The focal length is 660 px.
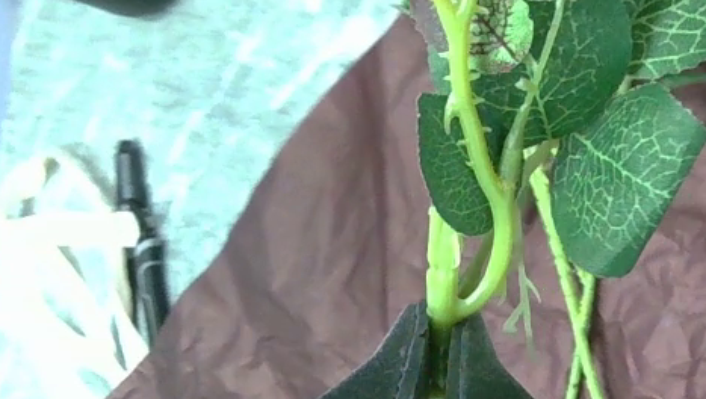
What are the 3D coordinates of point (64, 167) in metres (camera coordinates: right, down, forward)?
(-0.226, -0.025, 0.571)

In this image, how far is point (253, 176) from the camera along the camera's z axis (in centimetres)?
43.9

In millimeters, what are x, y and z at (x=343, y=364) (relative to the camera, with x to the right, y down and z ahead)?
(-4, 92, 368)

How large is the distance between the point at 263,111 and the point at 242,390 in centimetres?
17.4

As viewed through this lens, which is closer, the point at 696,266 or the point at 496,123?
the point at 496,123

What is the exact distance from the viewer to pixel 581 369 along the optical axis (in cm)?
28.8

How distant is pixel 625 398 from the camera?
280 mm

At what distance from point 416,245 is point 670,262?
5.33 inches

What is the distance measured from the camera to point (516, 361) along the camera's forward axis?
0.318m

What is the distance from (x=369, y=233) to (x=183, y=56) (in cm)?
20.6

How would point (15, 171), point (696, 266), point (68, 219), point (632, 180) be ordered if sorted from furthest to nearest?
point (15, 171)
point (68, 219)
point (696, 266)
point (632, 180)

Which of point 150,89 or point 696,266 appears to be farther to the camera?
point 150,89

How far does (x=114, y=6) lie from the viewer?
481 millimetres

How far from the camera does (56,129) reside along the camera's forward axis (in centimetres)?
58.1

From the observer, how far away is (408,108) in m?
0.359

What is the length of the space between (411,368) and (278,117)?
33.6cm

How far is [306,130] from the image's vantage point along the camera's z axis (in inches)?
14.80

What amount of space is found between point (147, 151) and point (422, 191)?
23.8 centimetres

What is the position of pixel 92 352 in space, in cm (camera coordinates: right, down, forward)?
(-20.1, 12.2, 55.2)

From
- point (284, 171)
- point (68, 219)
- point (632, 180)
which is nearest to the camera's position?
point (632, 180)

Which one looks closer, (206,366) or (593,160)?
(593,160)

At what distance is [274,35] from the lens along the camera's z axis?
42.6 cm

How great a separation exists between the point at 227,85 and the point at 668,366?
1.057 feet
